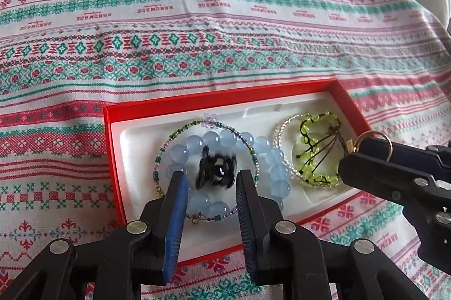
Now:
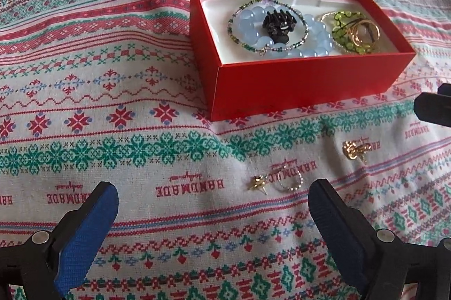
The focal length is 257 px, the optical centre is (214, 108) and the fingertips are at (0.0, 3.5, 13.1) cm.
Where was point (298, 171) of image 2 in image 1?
out of view
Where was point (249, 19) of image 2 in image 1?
[181, 161]
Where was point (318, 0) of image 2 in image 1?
[278, 104]
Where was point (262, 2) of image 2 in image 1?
[200, 125]
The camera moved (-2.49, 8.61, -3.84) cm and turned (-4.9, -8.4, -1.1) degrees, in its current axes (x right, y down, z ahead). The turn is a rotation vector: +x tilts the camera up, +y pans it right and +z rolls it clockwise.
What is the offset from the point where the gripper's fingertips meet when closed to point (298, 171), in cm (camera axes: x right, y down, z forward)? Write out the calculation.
In image 1: out of view, so can't triangulate
Depth by eye: about 16.9 cm
Right of the camera: about 5.9 cm
Down from the camera: about 4.4 cm
From the fingertips = (right, down, depth) - fingertips = (5.9, 4.4, 16.9) - (0.0, 3.5, 13.1) = (5.9, 0.9, 3.8) cm
If I closed now, would that point be between the fingertips? no
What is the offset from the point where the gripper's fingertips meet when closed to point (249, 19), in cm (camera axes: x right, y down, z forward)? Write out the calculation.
In image 1: (181, 161)
Lens distortion: small
With the camera's turn undone = (181, 161) rotated by (4.9, 8.4, 1.1) degrees = (218, 138)
Shift in y = 138 - 19 = 119 px
Pixels from centre = 138 - 108 = 30 px
Depth = (focal length * move down - pixels from centre * move ahead) / shift = (257 * 8.61 - 30 * (-3.84)) / 119 = (2212.77 - (-115.2)) / 119 = 2327.97 / 119 = 19.6 cm
Right of the camera: about 2.8 cm
Down from the camera: about -7.1 cm
From the fingertips = (right, down, depth) - fingertips = (2.8, -7.1, 19.6) - (0.0, 3.5, 13.1) = (2.8, -10.6, 6.5) cm
If I closed now, would that point be between the fingertips? no
